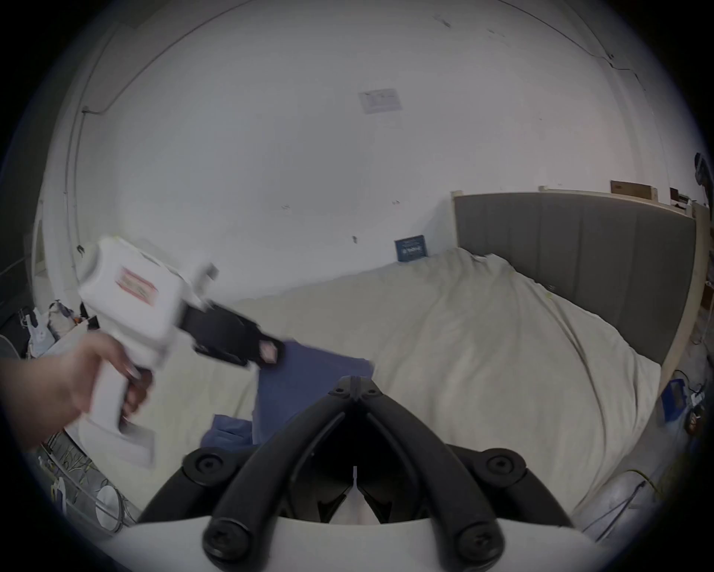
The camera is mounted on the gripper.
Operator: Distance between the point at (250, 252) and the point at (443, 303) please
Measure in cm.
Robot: 110.2 cm
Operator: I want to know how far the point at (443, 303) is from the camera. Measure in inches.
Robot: 23.2 in
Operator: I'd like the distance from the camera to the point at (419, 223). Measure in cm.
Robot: 115.5 cm
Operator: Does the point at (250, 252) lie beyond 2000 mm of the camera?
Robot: no
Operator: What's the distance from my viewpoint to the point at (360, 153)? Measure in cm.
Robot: 101.6 cm
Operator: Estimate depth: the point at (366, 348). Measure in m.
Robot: 0.502 m
